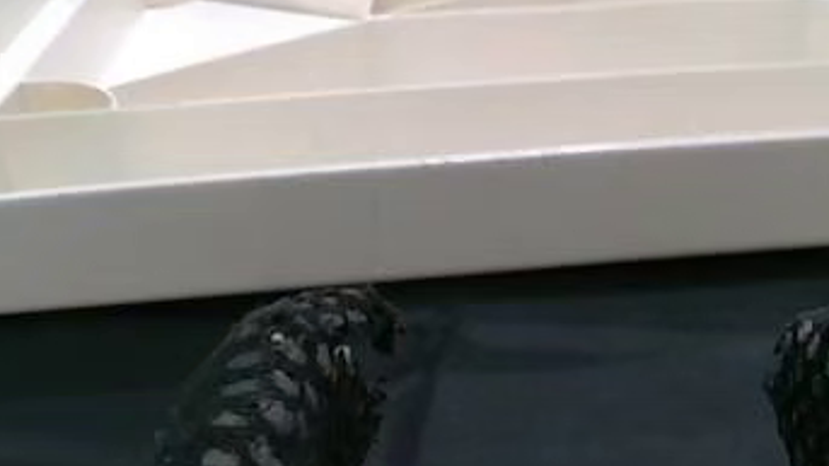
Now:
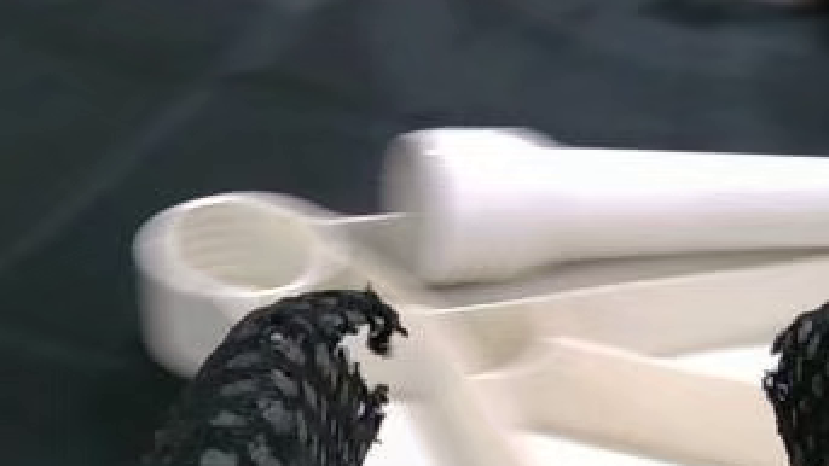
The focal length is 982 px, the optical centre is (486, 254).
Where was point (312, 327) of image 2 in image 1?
on the gripper
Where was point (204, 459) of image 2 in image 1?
on the gripper
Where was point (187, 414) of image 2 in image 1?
on the gripper
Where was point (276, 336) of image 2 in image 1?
on the gripper
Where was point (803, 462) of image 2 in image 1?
on the gripper
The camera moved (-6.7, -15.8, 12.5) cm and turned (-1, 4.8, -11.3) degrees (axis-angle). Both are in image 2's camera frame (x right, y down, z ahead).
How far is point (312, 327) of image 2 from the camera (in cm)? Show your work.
In image 1: it moves with the camera, so can't triangulate
Estimated depth ≈ 8.9 cm
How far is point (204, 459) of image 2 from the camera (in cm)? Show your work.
In image 1: it moves with the camera, so can't triangulate
Estimated depth ≈ 6.9 cm
